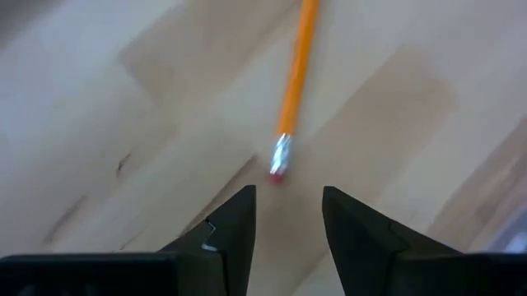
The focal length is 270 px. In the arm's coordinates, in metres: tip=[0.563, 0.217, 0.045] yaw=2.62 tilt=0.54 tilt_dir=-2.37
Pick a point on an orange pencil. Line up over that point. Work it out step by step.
Orange pencil: at (282, 155)
Spot straight below the gripper: (283, 197)
Offset right in the picture: about 0.000 m
Offset up in the picture: about 0.018 m
Picture right, in the arm's axes = (cos(yaw), sin(yaw)) = (cos(2.62), sin(2.62)) = (-0.867, 0.498)
Picture up, in the arm's axes = (-sin(yaw), cos(yaw)) = (-0.498, -0.867)
Move = offset right * picture right + offset up * picture up = 0.000 * (-0.867, 0.498) + 0.018 * (-0.498, -0.867) = (-0.009, -0.016) m
Target = tip + move = (0.563, 0.217) + (-0.009, -0.016) = (0.554, 0.201) m
Length of the move = sqrt((-0.009)^2 + (-0.016)^2) = 0.018 m
Lined up to begin with (within 0.02 m)? 0.018 < 0.02, so yes
